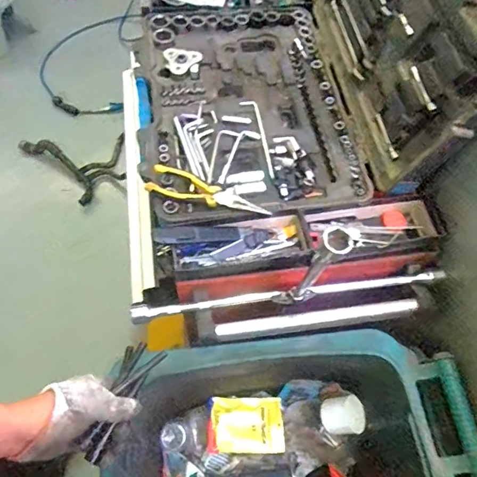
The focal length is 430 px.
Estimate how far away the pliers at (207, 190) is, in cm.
66.3
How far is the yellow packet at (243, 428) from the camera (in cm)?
82.8
